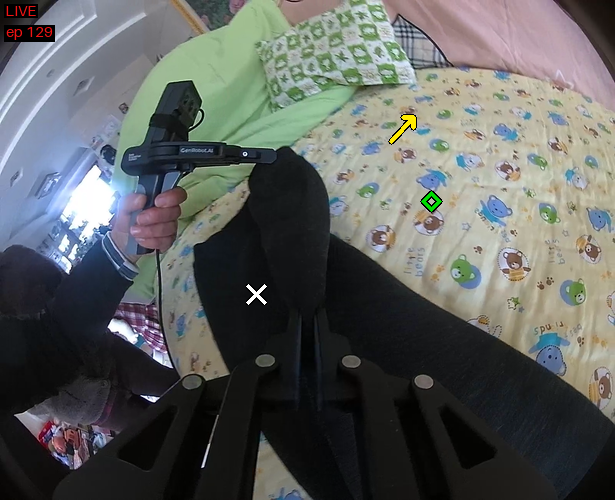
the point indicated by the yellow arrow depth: 29 centimeters
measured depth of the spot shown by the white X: 23 centimeters
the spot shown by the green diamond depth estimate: 21 centimeters
